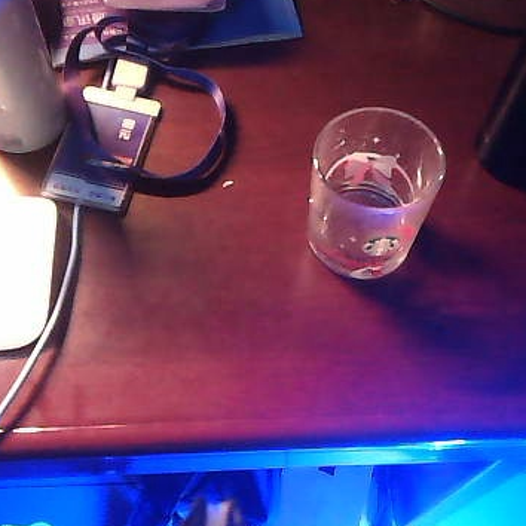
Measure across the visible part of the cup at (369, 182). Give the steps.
Real span ≈ 11.2 cm
Edges: (329, 267), (402, 113)
Span in pixels = √((402 − 329)² + (267 − 113)²) = 170 px
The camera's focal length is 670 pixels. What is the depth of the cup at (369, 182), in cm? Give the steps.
Distance from the camera = focal length × real span ÷ span in pixels = 670 × 11.2 ÷ 170 = 44.1 cm
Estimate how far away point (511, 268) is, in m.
0.47
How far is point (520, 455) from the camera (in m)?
0.44
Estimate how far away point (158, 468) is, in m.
0.43
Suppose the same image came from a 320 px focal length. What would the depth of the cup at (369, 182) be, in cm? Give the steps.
Distance from the camera = focal length × real span ÷ span in pixels = 320 × 11.2 ÷ 170 = 21.1 cm
